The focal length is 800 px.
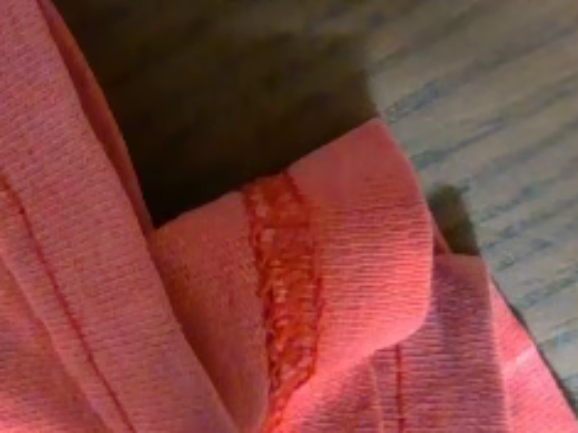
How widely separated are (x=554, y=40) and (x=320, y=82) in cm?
2.7

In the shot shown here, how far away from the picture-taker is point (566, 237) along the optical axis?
0.105 metres

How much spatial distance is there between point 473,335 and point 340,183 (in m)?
0.027

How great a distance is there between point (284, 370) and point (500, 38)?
4.5 centimetres

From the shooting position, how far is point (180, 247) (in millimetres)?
93

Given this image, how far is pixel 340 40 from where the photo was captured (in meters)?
0.094

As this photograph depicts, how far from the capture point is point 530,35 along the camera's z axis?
9.6cm

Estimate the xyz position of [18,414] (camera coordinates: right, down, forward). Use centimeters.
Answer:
(-3.4, 2.5, 9.6)

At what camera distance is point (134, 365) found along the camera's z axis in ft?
0.295

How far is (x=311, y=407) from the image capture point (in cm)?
9.9

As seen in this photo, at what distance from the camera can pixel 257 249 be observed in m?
0.093

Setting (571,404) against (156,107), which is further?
(571,404)

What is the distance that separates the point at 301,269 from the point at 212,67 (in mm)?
25

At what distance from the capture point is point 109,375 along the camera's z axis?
3.53 inches

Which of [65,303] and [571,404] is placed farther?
[571,404]

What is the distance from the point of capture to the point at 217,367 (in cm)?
9.3

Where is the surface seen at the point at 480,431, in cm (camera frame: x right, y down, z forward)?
(2.4, 2.8, 10.3)

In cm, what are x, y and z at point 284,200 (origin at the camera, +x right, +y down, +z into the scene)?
(-0.1, -0.2, 9.4)

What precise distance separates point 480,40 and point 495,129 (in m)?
0.011
